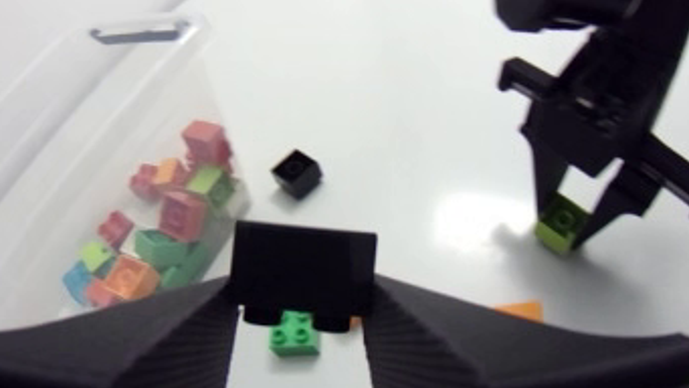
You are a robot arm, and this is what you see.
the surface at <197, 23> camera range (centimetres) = 27.3
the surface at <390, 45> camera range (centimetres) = 51.0
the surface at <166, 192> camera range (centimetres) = 29.5
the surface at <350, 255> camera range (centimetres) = 10.0
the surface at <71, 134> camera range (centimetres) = 36.2
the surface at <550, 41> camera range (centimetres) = 45.4
